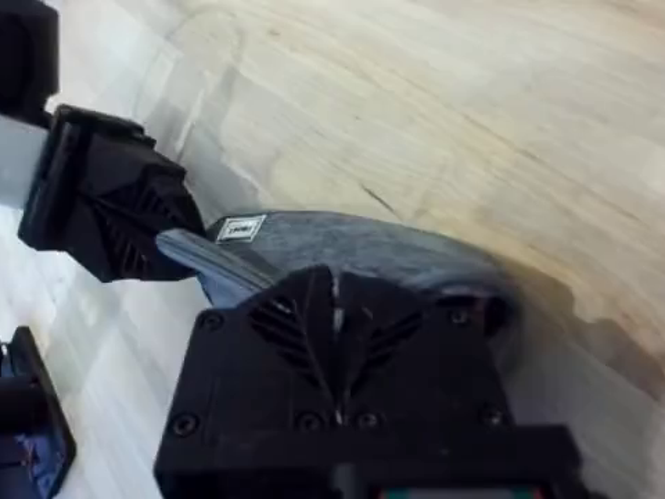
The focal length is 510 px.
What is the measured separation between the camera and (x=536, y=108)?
0.253 metres

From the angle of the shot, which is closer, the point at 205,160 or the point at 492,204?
the point at 492,204

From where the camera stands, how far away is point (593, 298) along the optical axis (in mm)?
226

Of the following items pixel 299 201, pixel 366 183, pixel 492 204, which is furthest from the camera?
pixel 299 201

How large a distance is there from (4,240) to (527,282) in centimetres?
71.0

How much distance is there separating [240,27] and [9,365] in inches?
19.02

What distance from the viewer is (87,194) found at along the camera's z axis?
342 millimetres

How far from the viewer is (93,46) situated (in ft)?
1.964

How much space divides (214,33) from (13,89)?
16.7cm

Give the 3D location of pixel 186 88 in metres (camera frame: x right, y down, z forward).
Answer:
(-0.133, -0.147, 0.460)

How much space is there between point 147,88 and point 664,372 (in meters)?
0.486

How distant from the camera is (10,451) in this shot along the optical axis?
554 mm

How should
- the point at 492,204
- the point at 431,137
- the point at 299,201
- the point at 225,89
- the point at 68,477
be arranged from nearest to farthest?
the point at 492,204 → the point at 431,137 → the point at 299,201 → the point at 225,89 → the point at 68,477

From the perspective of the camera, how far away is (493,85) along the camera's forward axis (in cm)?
26.9

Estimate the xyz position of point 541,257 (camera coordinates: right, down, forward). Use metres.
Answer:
(0.100, 0.004, 0.243)

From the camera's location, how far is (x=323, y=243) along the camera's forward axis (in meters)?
0.253

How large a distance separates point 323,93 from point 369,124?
0.050 m

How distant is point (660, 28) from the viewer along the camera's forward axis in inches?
8.74

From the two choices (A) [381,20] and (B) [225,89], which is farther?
(B) [225,89]

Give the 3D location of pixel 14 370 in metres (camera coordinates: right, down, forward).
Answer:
(-0.370, 0.141, 0.592)

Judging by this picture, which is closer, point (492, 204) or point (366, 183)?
point (492, 204)

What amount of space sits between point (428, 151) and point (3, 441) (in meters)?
0.547

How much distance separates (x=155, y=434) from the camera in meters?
0.424
